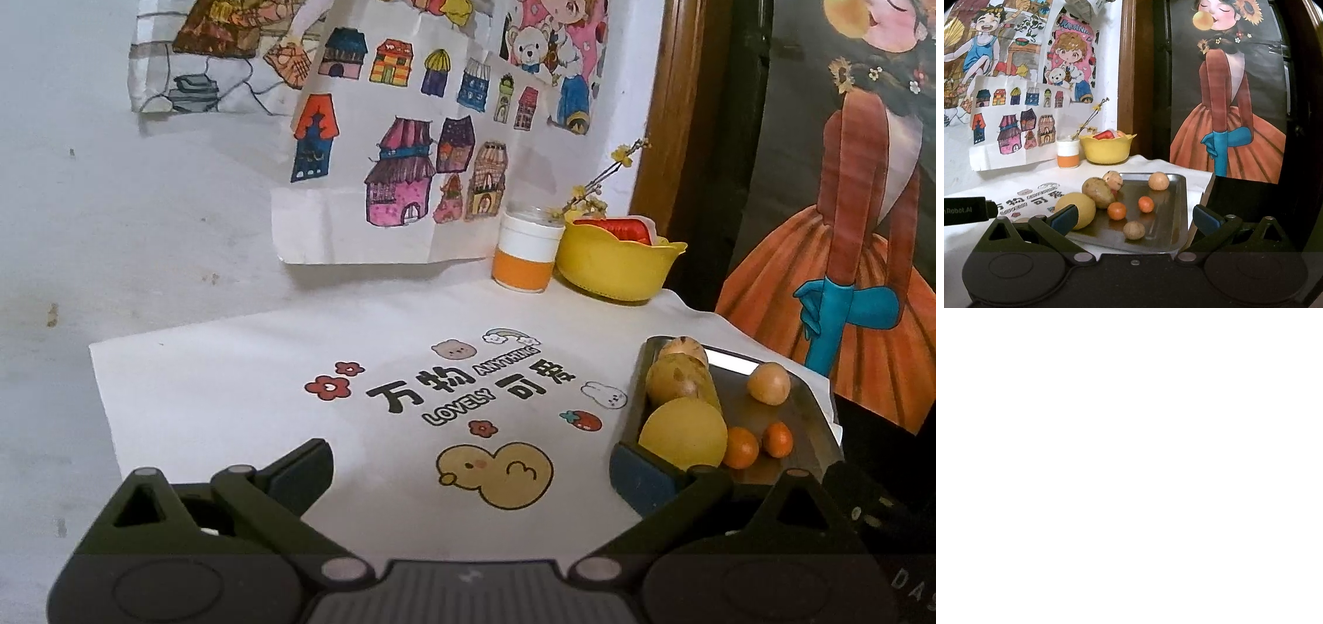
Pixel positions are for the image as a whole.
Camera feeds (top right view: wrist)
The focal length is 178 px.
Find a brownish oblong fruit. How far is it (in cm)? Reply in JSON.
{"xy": [1096, 191], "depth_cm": 30.5}
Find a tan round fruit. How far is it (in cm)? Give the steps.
Position in the image: (1158, 181)
Edge pixels: (1148, 181), (1169, 181)
Apparent size = 1169 - 1148 = 21 px
Actual size ≈ 4.8 cm
Distance = focal length × actual size / apparent size = 178 × 4.8 / 21 = 40.7 cm
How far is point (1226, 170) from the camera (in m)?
0.79
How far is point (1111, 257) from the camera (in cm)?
5.5
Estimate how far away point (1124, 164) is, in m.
0.65
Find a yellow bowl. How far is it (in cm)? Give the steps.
Position in the image: (1107, 149)
Edge pixels: (1083, 149), (1130, 149)
Apparent size = 1130 - 1083 = 47 px
Actual size ≈ 16.8 cm
Distance = focal length × actual size / apparent size = 178 × 16.8 / 47 = 63.6 cm
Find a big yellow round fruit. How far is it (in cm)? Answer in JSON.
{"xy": [1082, 208], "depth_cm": 24.0}
